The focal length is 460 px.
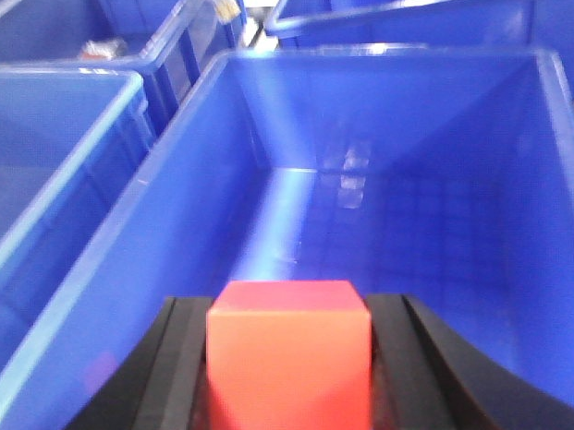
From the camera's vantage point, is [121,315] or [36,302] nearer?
[121,315]

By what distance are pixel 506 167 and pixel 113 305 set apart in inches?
17.19

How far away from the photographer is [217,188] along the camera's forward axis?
52.8cm

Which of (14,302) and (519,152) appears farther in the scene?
(519,152)

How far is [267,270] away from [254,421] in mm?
416

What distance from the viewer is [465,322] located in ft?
1.46

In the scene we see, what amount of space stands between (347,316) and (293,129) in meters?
0.50

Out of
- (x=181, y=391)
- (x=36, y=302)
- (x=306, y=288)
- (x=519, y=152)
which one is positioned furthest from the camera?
(x=519, y=152)

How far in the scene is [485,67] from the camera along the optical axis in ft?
1.55

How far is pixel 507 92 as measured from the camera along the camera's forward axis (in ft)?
1.58

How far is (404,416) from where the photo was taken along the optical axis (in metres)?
0.08

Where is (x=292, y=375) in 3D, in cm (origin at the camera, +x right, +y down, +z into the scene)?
(0.1, 3.4, 9.9)

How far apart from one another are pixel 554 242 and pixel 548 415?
348 mm

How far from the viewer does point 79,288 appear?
0.33 meters

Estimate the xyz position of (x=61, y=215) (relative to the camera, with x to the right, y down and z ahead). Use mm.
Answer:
(-206, 0, 421)

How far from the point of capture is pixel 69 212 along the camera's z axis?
43.1cm

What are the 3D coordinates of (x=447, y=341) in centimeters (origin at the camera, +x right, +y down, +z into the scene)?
(3.1, 2.5, 9.0)

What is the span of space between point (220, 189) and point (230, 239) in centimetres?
6.3

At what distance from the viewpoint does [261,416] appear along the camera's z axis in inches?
3.96

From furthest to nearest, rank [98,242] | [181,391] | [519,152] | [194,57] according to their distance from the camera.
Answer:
[194,57] > [519,152] > [98,242] > [181,391]

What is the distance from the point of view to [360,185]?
59.3 centimetres

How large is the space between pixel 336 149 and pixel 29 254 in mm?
365

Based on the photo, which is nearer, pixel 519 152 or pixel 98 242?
pixel 98 242
